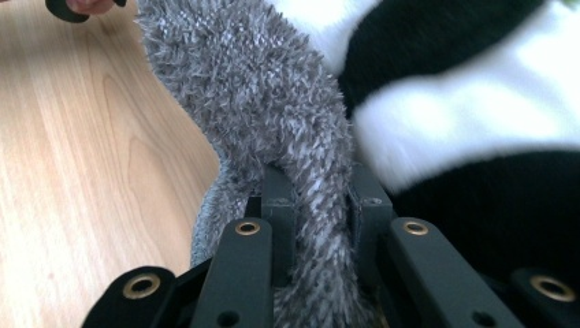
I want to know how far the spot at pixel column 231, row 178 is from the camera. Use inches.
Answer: 4.2
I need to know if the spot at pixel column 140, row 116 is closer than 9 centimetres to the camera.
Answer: no
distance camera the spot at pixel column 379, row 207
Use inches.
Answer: 2.9
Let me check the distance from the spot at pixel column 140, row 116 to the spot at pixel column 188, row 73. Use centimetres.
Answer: 11.3
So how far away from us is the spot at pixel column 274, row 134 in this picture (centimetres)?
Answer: 9.3
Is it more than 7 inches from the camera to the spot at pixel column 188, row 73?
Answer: no
